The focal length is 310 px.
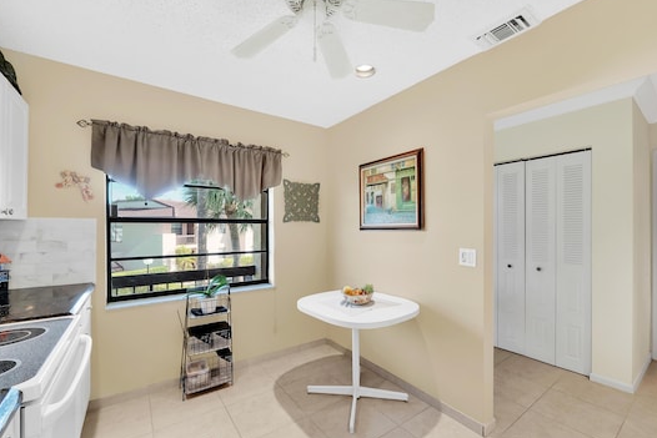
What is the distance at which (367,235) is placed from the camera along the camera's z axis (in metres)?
2.94

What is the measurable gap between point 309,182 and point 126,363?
225 cm

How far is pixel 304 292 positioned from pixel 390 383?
1.24 m

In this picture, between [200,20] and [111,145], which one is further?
[111,145]

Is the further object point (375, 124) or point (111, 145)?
point (375, 124)

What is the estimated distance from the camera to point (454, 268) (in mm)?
2165

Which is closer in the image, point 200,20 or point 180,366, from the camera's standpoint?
point 200,20

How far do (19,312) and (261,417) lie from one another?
5.02 ft

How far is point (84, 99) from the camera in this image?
7.72ft

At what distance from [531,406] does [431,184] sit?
1.82 metres

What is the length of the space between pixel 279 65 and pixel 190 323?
86.8 inches

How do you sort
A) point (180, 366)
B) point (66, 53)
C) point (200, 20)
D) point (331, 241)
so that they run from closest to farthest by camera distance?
point (200, 20), point (66, 53), point (180, 366), point (331, 241)

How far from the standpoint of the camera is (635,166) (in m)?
2.45

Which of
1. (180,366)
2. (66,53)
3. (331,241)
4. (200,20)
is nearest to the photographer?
(200,20)

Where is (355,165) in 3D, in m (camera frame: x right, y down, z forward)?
(0.28, -0.53, 3.13)

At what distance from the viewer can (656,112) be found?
9.40 feet

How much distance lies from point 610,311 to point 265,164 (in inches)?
130

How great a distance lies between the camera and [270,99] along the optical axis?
280 centimetres

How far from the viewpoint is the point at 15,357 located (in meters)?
1.15

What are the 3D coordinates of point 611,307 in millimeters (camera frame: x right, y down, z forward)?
(2370, 743, 2460)

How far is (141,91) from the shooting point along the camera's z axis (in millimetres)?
2553

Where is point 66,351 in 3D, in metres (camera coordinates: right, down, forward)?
(-1.09, 0.56, 1.33)

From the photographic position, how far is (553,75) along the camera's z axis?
1.66 metres
